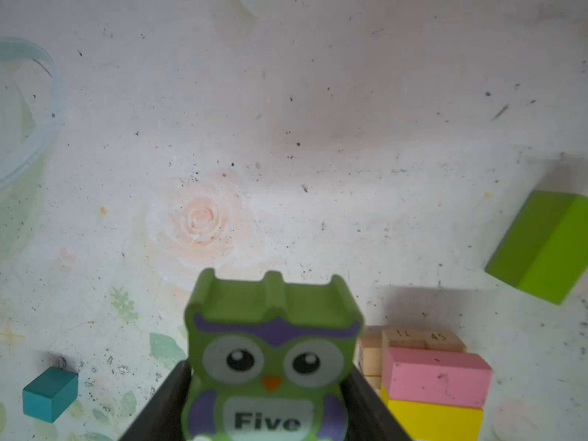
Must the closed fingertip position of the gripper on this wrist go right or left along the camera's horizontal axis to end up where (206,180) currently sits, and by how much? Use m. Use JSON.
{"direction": "left", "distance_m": 0.058}

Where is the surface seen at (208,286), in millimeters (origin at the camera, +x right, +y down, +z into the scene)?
(-25, 18, 68)

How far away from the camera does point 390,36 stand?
0.175 m

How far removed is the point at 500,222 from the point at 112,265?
312 mm

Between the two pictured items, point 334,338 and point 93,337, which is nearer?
point 334,338

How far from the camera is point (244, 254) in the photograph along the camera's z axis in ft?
0.659

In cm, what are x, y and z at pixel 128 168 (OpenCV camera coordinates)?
(-13.5, -3.9, 18.9)

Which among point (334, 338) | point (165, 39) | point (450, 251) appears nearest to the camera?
point (334, 338)

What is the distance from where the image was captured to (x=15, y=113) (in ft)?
0.592

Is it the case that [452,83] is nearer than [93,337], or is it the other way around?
[452,83]

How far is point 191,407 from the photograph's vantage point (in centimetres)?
7.0

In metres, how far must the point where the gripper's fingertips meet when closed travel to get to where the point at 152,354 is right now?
0.191

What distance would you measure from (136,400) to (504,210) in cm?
36.0

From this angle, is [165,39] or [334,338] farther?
[165,39]

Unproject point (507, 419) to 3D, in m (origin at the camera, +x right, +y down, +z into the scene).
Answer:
(0.181, 0.159, 0.226)

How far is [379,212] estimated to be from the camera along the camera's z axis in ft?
0.640

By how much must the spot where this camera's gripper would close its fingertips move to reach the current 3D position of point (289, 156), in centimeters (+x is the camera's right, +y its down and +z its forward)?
(0.7, -10.0, 9.7)

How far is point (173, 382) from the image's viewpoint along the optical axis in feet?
0.241

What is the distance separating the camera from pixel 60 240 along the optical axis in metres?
0.199

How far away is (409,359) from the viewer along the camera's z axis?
0.171 m

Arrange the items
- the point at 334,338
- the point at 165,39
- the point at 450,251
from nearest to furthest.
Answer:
the point at 334,338
the point at 165,39
the point at 450,251

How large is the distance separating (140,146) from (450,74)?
0.225m

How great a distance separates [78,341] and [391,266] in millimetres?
302

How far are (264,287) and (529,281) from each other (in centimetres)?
18.6

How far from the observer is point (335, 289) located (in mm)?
77

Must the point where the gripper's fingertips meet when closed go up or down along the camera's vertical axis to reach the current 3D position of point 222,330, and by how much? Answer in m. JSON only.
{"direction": "up", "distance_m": 0.027}

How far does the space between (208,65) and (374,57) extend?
0.374ft
